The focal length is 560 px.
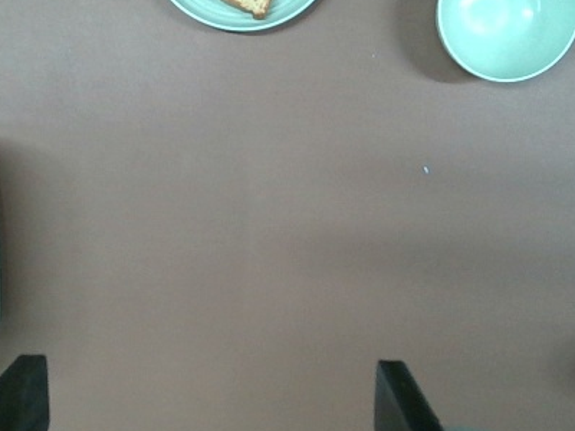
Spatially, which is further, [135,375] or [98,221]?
[135,375]

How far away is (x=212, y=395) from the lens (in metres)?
0.650

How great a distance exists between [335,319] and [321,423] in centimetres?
12.7

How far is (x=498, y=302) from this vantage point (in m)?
0.642

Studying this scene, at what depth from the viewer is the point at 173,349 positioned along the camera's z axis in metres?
0.636

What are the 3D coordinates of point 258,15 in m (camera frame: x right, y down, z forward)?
(-0.030, -0.201, 0.545)

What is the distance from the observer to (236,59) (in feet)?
1.875

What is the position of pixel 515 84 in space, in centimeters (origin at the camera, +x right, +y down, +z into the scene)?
(23.8, -13.8, 59.2)

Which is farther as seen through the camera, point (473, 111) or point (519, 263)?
point (519, 263)

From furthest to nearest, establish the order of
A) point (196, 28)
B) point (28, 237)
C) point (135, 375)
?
point (135, 375) → point (28, 237) → point (196, 28)

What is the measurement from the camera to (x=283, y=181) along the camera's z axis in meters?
0.602

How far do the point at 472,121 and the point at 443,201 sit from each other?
0.297 ft

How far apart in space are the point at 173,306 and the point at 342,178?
9.29 inches

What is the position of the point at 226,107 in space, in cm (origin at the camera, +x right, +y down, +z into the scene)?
(-6.5, -11.5, 58.1)

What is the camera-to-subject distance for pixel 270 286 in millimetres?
625

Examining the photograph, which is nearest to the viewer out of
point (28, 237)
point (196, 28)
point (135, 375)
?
point (196, 28)

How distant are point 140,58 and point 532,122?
0.420 metres

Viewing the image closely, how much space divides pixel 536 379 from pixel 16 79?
66.6 centimetres

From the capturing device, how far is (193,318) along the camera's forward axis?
2.063ft

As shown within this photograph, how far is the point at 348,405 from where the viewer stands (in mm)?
660

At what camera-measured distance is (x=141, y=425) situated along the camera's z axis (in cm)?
65.4

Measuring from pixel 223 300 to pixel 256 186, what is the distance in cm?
13.5

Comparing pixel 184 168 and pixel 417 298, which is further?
pixel 417 298
